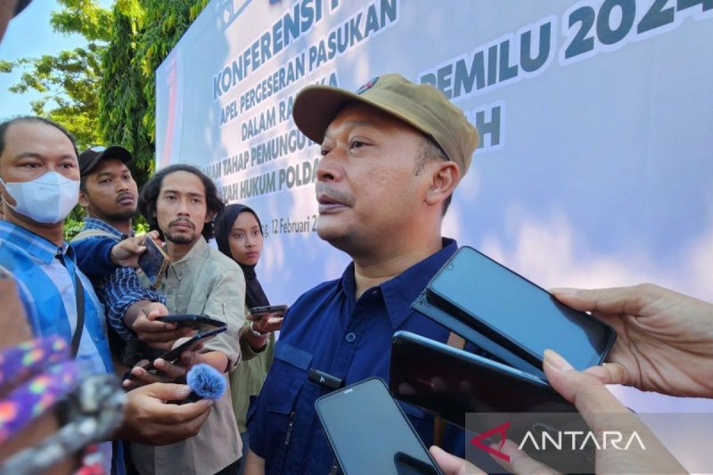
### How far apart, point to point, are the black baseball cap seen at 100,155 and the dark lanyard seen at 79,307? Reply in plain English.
I get 0.84 meters.

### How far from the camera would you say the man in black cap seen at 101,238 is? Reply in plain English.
1.59 meters, roughly.

